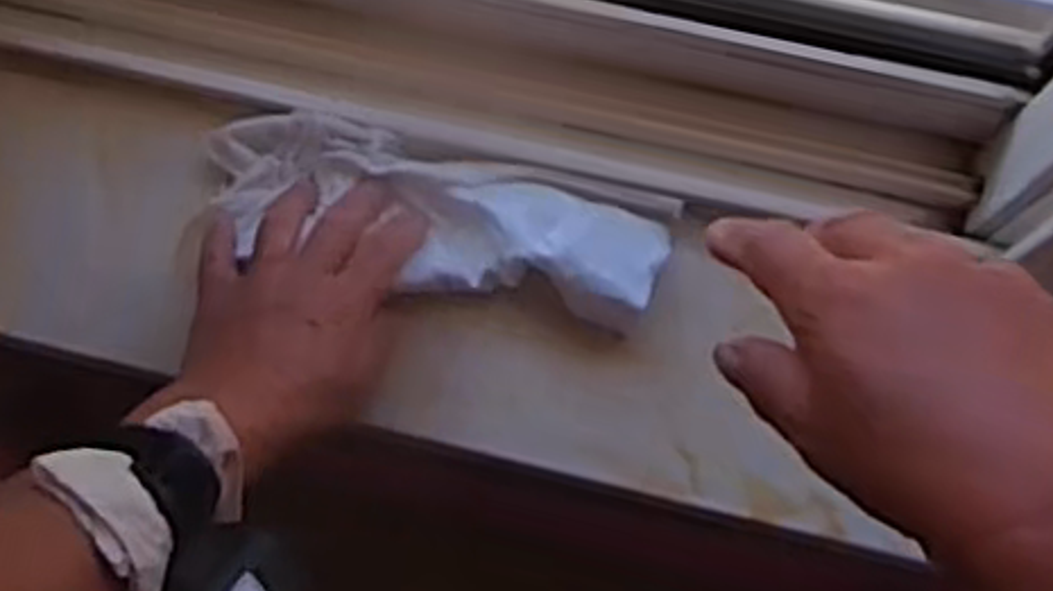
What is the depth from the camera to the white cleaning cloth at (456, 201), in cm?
67.9
